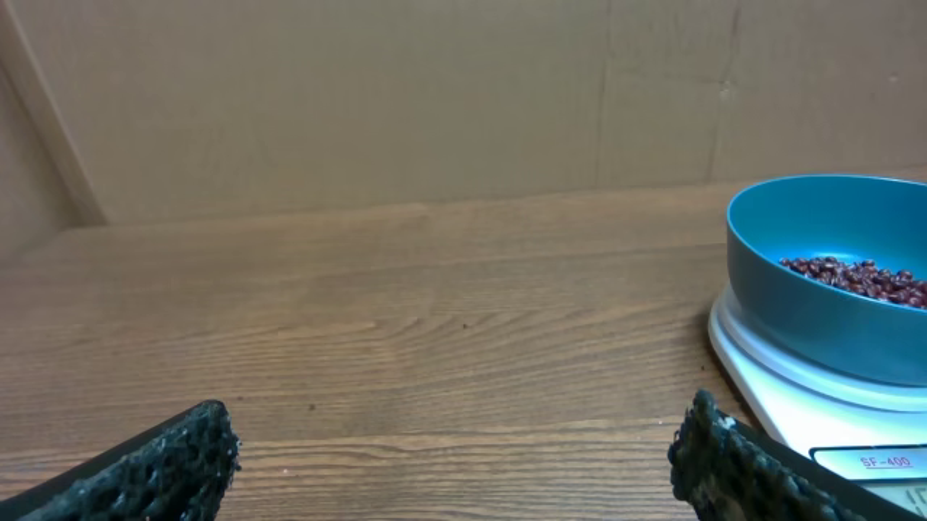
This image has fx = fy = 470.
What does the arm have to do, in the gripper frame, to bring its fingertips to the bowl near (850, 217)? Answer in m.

right: 0.281, down: 0.048 and forward: 0.249

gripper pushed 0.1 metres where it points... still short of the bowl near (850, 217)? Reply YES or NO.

YES

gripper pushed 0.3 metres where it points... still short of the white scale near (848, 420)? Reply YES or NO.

NO

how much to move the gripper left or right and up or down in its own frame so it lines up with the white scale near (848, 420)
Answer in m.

right: 0.209 and down: 0.117

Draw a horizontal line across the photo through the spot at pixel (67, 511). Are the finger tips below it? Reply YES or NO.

NO

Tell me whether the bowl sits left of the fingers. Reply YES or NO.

NO

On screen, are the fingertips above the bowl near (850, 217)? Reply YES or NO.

NO

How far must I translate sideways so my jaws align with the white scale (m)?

right: 0.209

